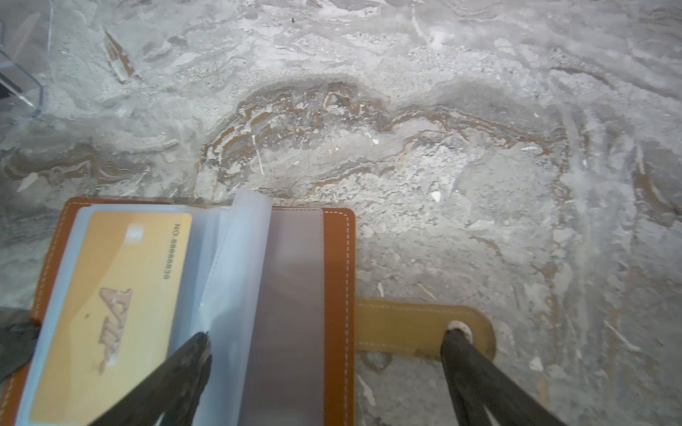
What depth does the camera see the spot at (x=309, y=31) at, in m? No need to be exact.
0.17 meters
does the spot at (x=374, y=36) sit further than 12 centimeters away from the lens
yes
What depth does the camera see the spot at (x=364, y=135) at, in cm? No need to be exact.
15 centimeters
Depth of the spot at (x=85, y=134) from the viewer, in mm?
151 millimeters
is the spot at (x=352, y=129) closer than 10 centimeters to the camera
no
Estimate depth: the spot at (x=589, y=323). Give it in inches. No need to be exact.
5 inches
